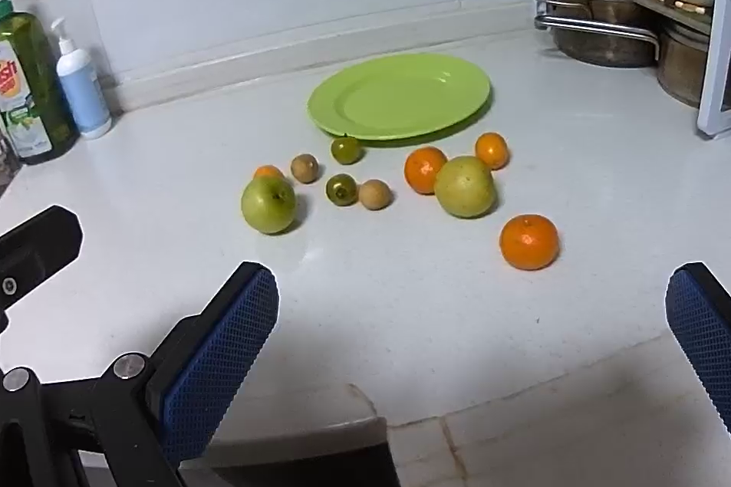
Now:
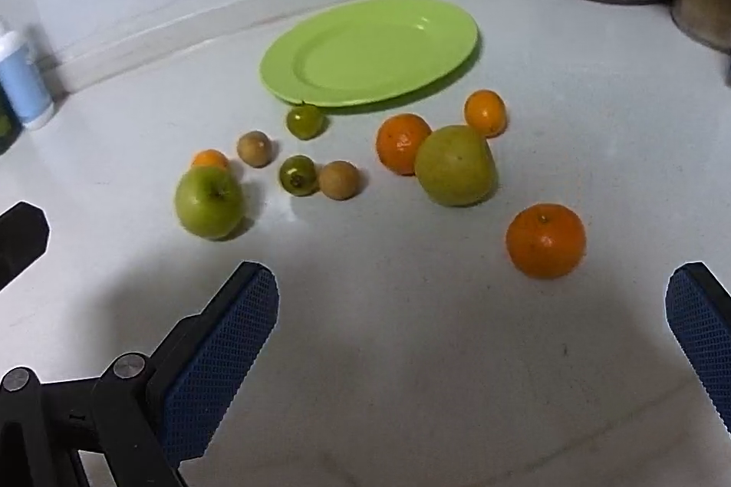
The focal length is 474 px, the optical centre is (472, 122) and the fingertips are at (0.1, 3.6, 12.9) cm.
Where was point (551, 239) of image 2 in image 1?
[530, 238]
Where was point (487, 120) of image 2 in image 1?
[492, 156]
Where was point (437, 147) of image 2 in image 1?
[451, 171]
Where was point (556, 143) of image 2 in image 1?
[547, 175]
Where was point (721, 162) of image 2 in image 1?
[680, 194]
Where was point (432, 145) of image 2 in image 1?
[447, 170]
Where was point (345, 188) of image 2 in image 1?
[379, 200]
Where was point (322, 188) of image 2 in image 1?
[361, 199]
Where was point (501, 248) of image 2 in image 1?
[495, 247]
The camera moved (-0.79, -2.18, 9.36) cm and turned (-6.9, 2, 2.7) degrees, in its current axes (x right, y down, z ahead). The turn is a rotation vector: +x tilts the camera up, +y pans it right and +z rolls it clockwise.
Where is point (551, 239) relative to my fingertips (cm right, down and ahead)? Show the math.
Match in image 1: (530, 238)
Lens distortion: small
With the camera's turn undone = (530, 238) rotated by (6.9, -2, -2.7) degrees = (516, 176)
Parallax in y = 176 − 239 = -63 px
Pixels from centre = 176 − 122 = 54 px
Depth = (focal length × move down − pixels from centre × move ahead) / parallax = (474 × (-2.18) − 54 × 9.36) / (-63) = (-1033.32 − 505.44) / (-63) = -1538.76 / (-63) = 24.4 cm
Right of the camera ≈ 4.2 cm
Down from the camera ≈ 6.2 cm
Offset = (right, down, depth) − fingertips = (4.2, 6.2, 24.4) − (0.1, 3.6, 12.9) = (4.1, 2.6, 11.5) cm
Between the fingers? no
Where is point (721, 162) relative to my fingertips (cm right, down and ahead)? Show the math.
Match in image 1: (680, 194)
Lens distortion: too large to triangulate
Estimated depth ≈ 31.3 cm
Right of the camera ≈ 18.3 cm
Down from the camera ≈ 2.9 cm
Offset = (right, down, depth) − fingertips = (18.3, 2.9, 31.3) − (0.1, 3.6, 12.9) = (18.2, -0.7, 18.4) cm
Between the fingers? no
